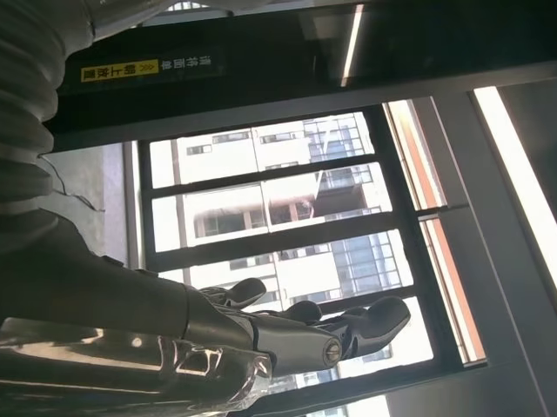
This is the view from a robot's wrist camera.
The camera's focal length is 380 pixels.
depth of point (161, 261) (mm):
2862
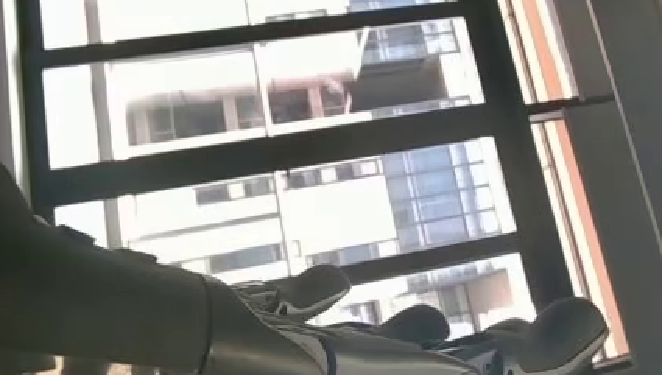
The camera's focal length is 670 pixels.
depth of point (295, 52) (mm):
2980
